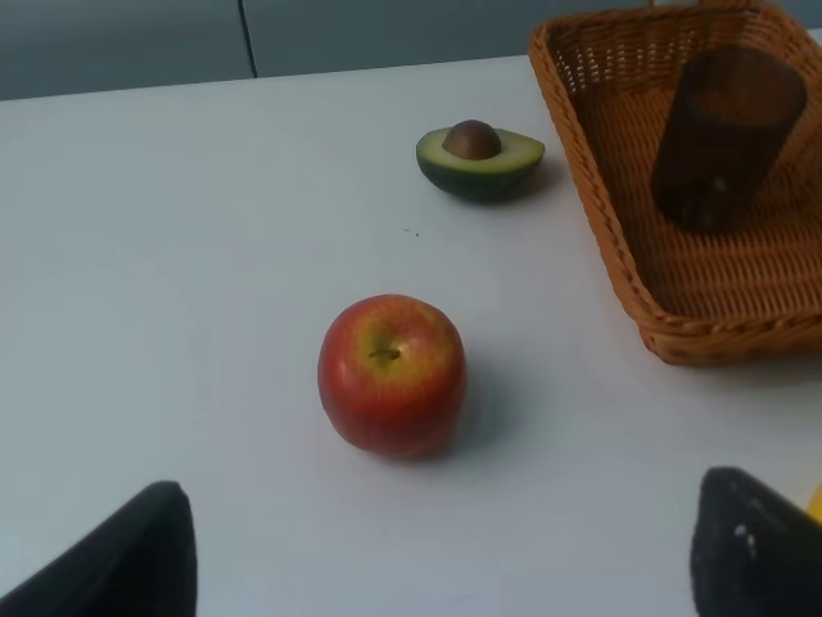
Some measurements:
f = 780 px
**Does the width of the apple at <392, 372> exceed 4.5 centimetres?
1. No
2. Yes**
2

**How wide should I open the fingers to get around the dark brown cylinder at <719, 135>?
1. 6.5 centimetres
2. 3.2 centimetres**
1

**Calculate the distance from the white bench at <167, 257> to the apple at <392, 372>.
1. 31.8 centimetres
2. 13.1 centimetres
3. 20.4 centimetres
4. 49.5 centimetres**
3

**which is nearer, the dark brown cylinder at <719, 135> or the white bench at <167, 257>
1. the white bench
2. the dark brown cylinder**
2

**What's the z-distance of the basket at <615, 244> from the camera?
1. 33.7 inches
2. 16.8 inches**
2

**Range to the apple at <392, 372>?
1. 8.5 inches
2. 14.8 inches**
2

